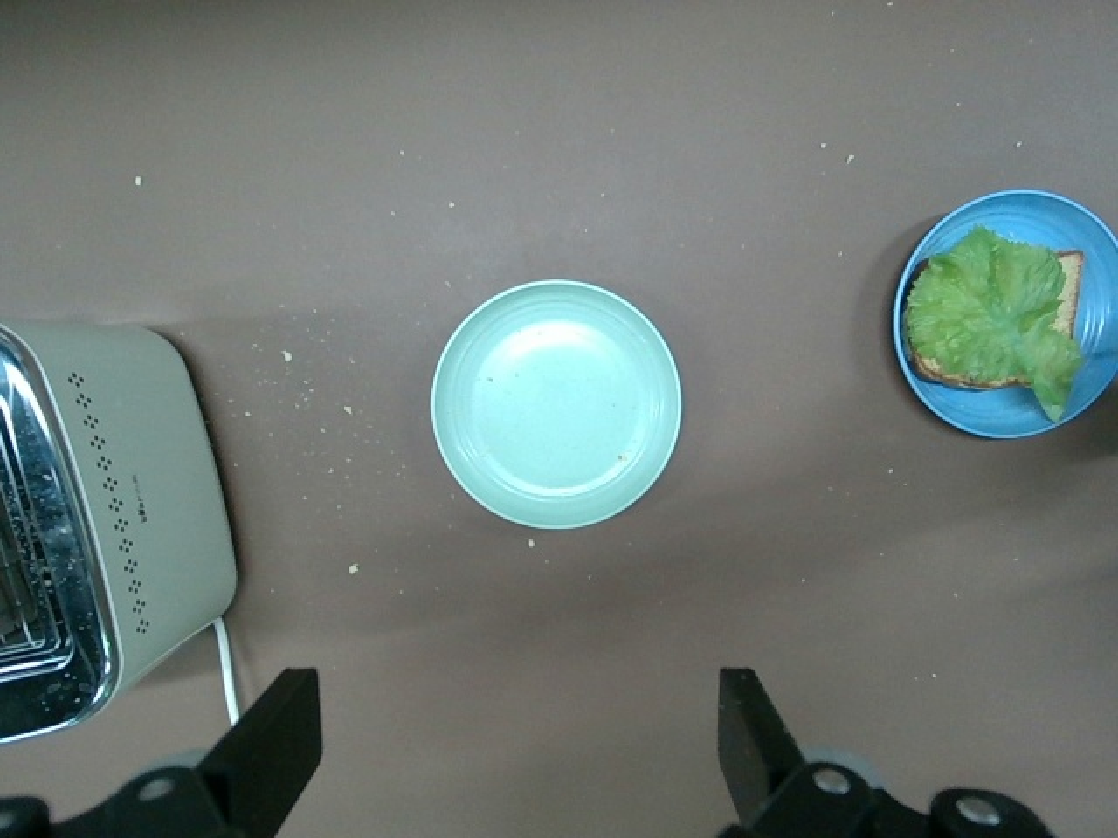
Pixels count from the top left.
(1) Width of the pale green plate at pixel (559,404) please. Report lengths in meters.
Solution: 0.20 meters
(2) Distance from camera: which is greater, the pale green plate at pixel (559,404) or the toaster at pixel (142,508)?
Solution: The pale green plate
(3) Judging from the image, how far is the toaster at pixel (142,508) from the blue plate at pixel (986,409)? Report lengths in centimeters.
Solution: 64 centimeters
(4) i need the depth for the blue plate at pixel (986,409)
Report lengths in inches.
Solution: 22 inches
